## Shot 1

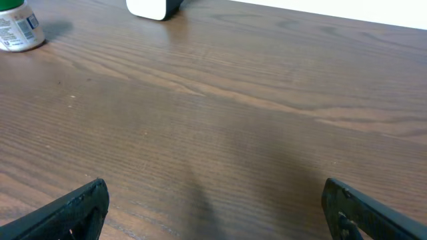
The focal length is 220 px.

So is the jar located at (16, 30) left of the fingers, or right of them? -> Going by the photo, left.
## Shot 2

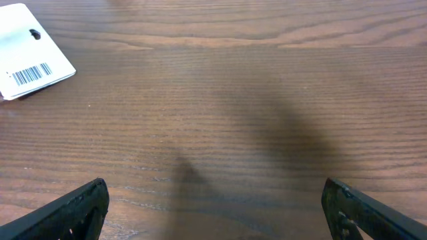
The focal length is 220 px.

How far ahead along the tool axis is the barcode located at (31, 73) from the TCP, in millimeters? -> Looks like 149 mm.
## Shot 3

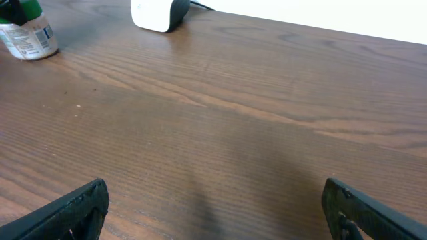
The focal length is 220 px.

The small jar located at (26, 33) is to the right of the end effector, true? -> No.
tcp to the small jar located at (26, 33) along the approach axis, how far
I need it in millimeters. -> 268 mm ahead.
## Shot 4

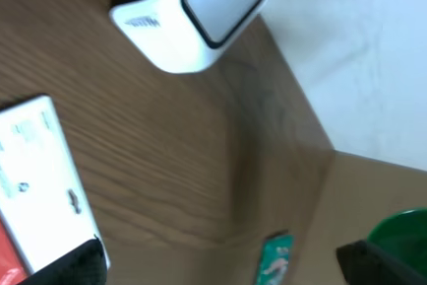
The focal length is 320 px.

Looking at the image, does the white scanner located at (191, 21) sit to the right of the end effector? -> No.
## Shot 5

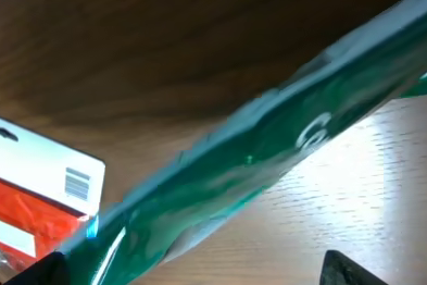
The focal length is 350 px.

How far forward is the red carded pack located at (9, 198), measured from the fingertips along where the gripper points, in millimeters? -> 228 mm along the approach axis.
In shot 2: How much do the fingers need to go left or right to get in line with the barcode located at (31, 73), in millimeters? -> It comes to 188 mm to the left.
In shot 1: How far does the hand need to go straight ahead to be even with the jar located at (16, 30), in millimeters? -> Estimated 275 mm.
